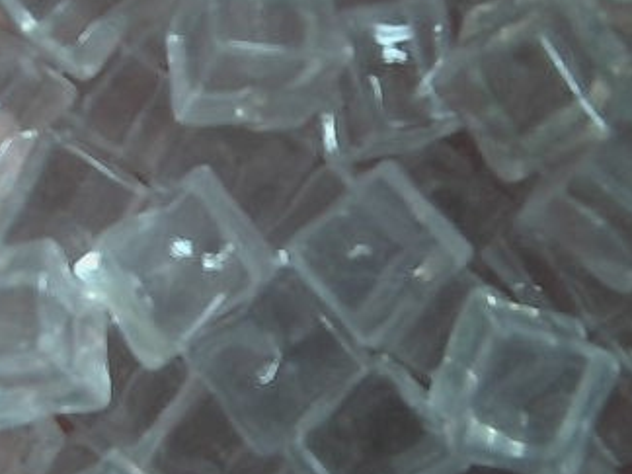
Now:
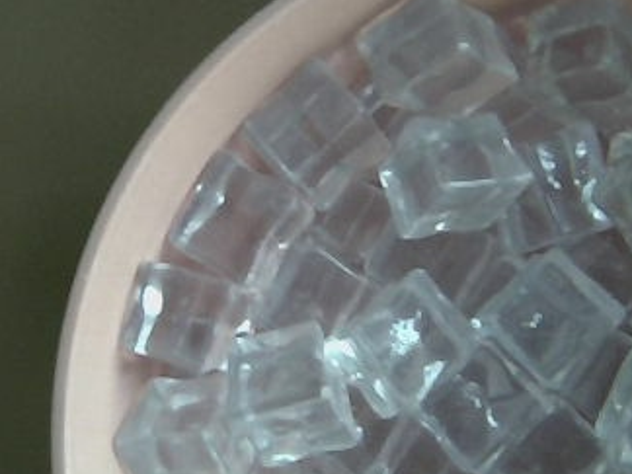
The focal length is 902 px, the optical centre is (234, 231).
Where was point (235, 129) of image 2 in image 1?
out of view
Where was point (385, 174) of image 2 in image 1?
[170, 43]
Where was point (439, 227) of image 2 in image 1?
[235, 115]
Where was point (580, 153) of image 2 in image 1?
[432, 39]
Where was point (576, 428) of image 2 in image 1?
[405, 397]
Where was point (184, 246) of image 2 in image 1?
out of view
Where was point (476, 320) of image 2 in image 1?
[283, 252]
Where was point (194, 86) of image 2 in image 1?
out of view
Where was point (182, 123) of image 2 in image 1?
out of view
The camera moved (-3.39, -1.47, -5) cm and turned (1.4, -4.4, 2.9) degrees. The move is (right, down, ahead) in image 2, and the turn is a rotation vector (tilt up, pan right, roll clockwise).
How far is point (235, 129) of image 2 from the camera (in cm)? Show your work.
Same point in image 1: out of view, so can't triangulate
Depth by eye: about 19.6 cm
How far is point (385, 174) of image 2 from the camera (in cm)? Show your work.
Same point in image 1: (170, 43)
Lens distortion: small
Without the rotation = (170, 43) rotated by (-1.4, 4.4, -2.9) degrees = (231, 68)
Shift in x = 231 - 385 = -154 px
Pixels from centre = 231 - 234 = -3 px
Depth = (focal length * move right - pixels from centre * move ahead) / shift = (902 * (-3.39) - (-3) * (-5)) / (-154) = (-3057.78 - 15) / (-154) = -3072.78 / (-154) = 20.0 cm
